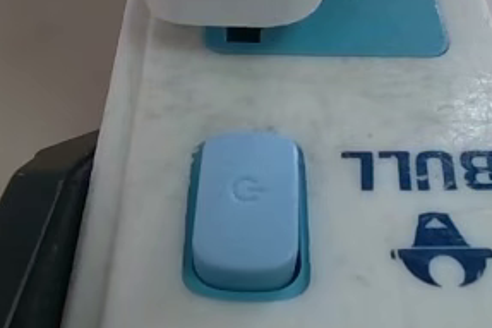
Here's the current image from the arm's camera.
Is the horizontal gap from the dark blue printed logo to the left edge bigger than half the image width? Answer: yes
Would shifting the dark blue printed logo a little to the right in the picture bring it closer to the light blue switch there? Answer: no
